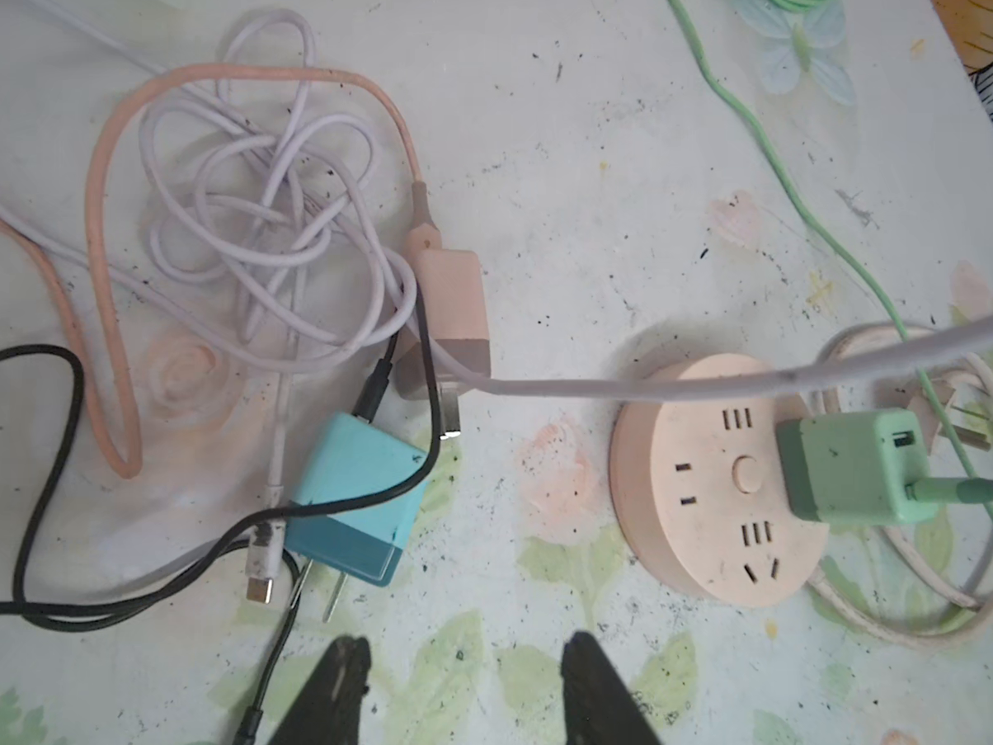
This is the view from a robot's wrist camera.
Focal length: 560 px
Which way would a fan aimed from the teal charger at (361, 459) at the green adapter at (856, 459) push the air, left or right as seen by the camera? Right.
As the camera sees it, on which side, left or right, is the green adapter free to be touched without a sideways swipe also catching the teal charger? Right.
